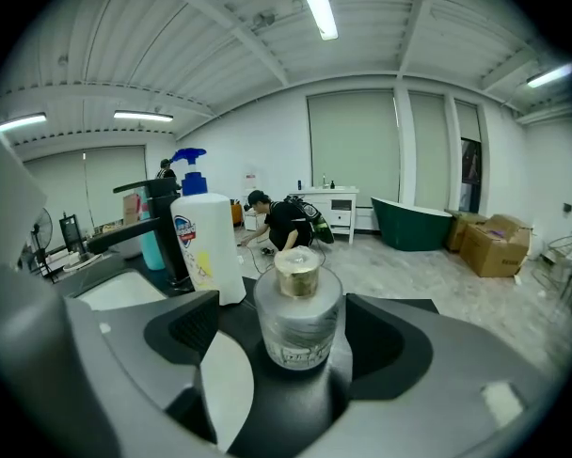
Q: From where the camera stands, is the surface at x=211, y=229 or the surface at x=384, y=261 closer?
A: the surface at x=211, y=229
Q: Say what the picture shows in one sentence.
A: A gripper is positioned around a small bottle with a white pump bottle beside it, while a person in dark clothes crouches in the room behind.
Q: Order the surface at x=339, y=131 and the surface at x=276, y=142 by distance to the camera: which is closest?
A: the surface at x=339, y=131
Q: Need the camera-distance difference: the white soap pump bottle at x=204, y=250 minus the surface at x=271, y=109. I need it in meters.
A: approx. -2.20 m
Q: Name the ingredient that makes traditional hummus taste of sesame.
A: Tahini
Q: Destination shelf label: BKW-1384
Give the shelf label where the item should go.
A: BKW-1384
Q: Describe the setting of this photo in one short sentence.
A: It is a bright indoor room with white walls, a pale floor and ceiling strip lights.
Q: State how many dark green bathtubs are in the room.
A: One
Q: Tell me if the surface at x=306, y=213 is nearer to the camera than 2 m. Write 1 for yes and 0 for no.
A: 1
